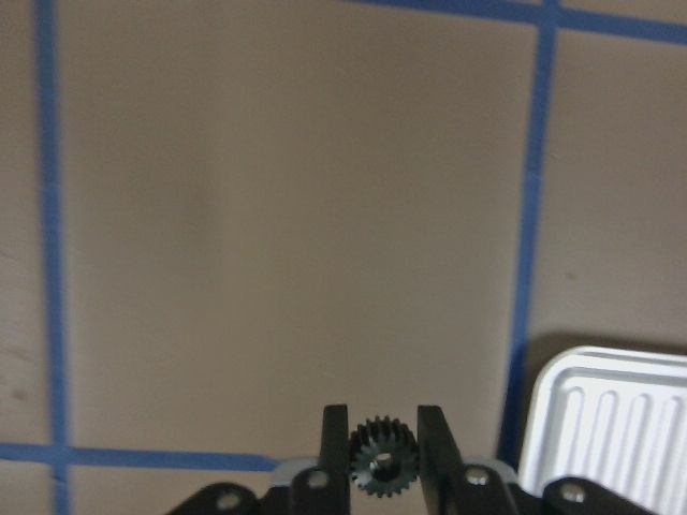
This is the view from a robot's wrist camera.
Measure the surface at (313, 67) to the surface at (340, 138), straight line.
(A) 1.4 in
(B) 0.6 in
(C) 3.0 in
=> (A) 1.4 in
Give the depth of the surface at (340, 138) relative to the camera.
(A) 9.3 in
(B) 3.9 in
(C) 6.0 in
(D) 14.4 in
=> (A) 9.3 in
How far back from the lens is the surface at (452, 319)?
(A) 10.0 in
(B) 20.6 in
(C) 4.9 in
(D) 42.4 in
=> (A) 10.0 in
